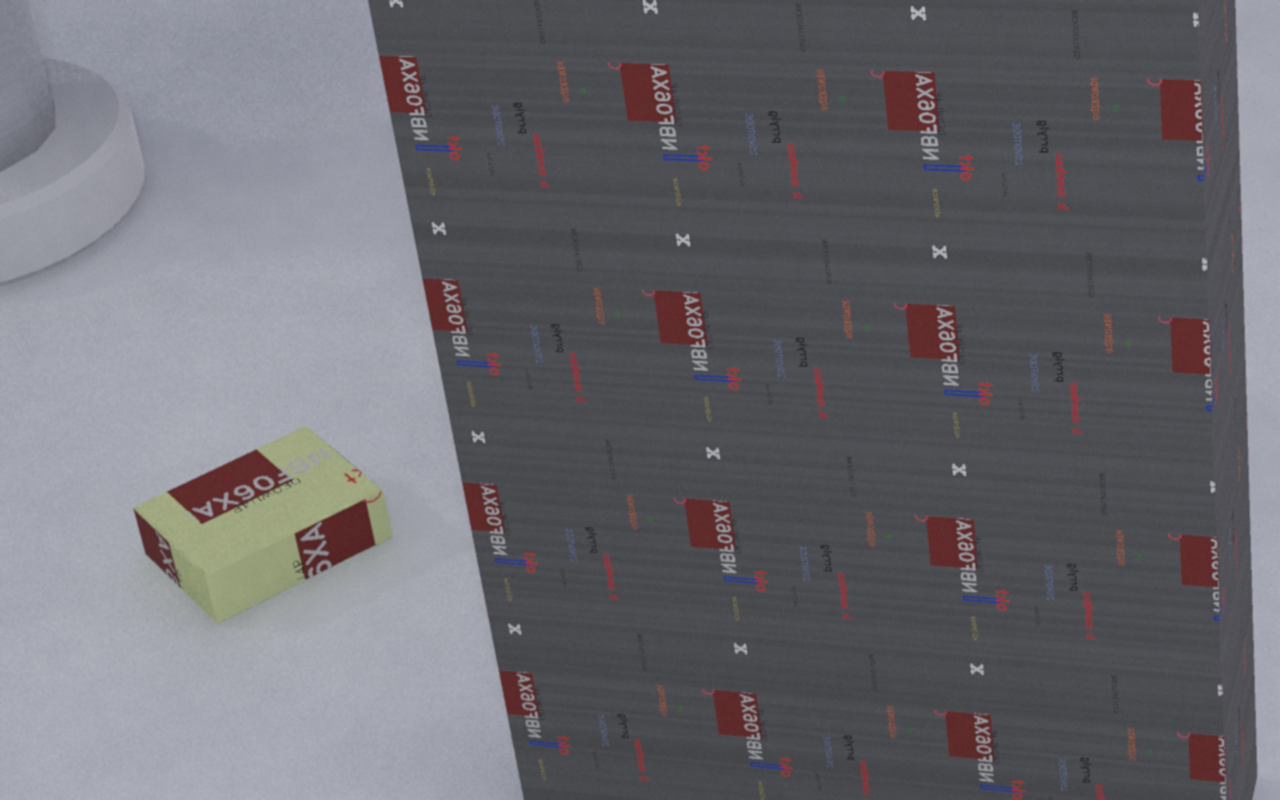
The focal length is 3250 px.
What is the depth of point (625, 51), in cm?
81.4
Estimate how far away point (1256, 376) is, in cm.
113.6
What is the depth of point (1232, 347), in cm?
85.5
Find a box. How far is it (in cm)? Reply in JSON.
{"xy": [262, 523], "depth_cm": 110.1}
